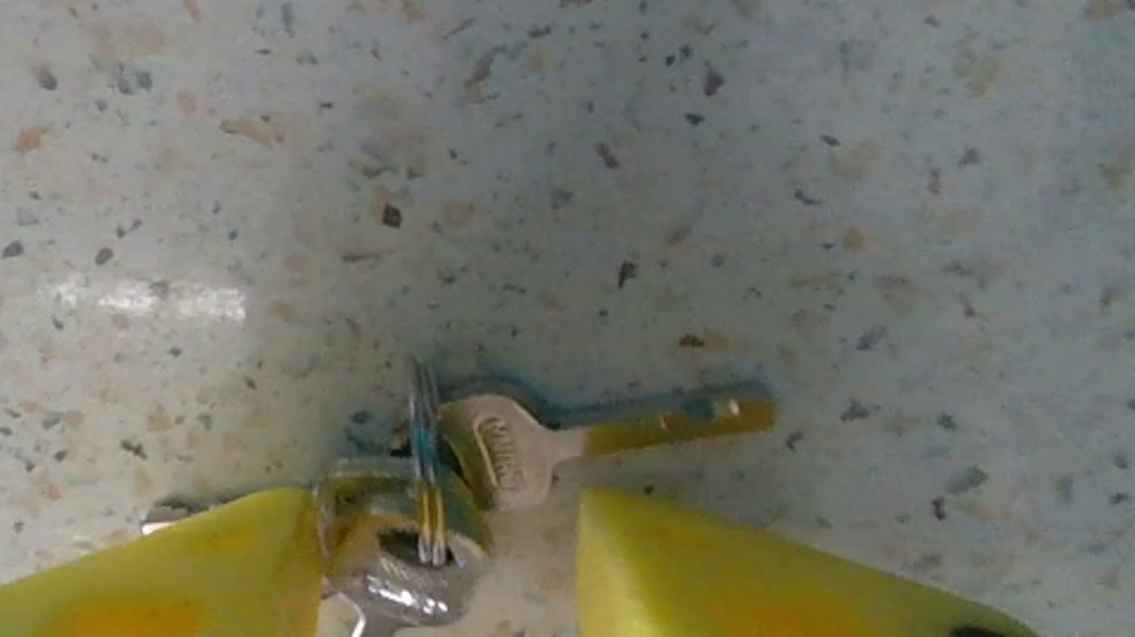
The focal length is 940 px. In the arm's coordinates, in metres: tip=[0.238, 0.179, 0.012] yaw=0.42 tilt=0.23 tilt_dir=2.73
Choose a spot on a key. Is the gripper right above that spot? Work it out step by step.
Key: at (498, 445)
Going straight down, the gripper lands at: (445, 535)
Error right in the image ~ 0.005 m
Error up in the image ~ 0.010 m
Image right, in the arm's axes = (cos(yaw), sin(yaw)) = (cos(0.42), sin(0.42)) = (0.913, 0.408)
Image up, in the arm's axes = (-sin(yaw), cos(yaw)) = (-0.408, 0.913)
Move = error right * image right + error up * image up = 0.005 * (0.913, 0.408) + 0.010 * (-0.408, 0.913) = (0.000, 0.011) m
Goal = tip + move = (0.238, 0.179) + (0.000, 0.011) = (0.238, 0.190) m
Length of the move = sqrt(0.000**2 + 0.011**2) = 0.011 m
Lined up (within 0.02 m)? 0.011 < 0.02, so yes
